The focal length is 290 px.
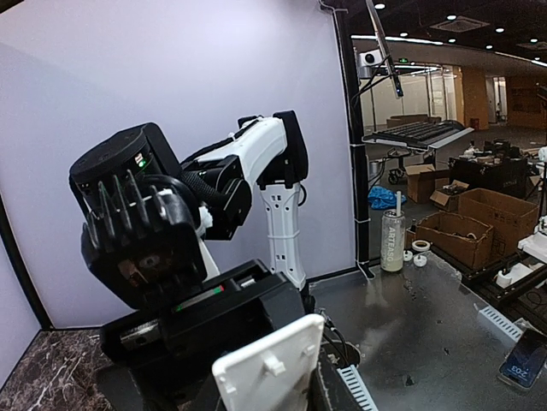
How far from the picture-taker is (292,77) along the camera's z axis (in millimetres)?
652

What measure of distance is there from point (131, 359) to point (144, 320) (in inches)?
0.91

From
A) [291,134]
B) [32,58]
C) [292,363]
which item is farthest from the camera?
[32,58]

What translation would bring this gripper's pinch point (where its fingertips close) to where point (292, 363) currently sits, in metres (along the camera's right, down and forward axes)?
(0.004, -0.015, -0.026)

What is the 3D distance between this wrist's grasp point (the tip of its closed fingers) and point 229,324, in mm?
48

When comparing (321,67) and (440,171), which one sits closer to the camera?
(321,67)

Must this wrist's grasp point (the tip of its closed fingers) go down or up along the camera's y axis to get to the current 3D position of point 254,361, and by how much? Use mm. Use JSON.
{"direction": "up", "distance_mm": 19}

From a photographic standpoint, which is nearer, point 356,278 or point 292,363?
point 292,363

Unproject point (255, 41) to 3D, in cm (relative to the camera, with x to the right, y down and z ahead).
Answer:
(-2.6, -38.7, 61.4)

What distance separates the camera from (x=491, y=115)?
415.6 cm

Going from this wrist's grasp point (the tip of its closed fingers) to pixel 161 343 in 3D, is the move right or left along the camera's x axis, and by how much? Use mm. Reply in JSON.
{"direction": "left", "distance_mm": 57}

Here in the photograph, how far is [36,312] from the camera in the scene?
2.271 feet

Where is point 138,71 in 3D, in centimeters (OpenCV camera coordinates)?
(-29.8, -31.6, 59.3)

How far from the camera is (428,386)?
391 mm

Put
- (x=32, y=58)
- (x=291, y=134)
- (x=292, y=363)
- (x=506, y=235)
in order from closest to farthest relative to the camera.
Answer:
(x=292, y=363) < (x=291, y=134) < (x=32, y=58) < (x=506, y=235)

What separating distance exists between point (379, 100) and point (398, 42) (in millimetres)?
1180

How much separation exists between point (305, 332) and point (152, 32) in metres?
0.723

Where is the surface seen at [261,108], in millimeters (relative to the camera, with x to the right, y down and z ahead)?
(-12, -230, 663)

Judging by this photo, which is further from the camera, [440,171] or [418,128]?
[440,171]

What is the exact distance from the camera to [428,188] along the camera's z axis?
3229 millimetres

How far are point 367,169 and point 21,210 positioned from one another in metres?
0.974

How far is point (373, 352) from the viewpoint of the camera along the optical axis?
506 mm

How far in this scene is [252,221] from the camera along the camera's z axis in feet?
2.414

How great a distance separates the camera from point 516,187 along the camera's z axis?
7.996ft

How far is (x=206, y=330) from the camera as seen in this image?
13.1 centimetres

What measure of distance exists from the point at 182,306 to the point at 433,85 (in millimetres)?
5338

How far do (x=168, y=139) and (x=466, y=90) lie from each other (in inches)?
214.54
